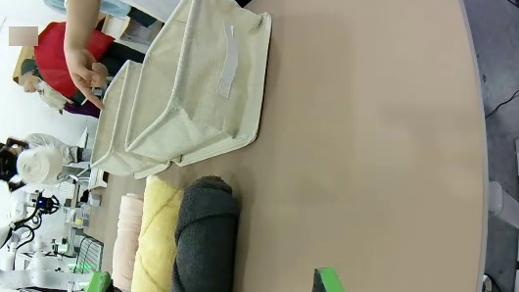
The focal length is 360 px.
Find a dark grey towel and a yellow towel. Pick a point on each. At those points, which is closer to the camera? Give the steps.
Dark grey towel: at (207, 225), depth ≈ 45.3 cm
Yellow towel: at (155, 258), depth ≈ 60.4 cm
Compare the depths: 45.3 < 60.4
Closer to the camera: dark grey towel
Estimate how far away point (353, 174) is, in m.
0.332
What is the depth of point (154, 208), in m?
0.616
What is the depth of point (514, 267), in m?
0.787
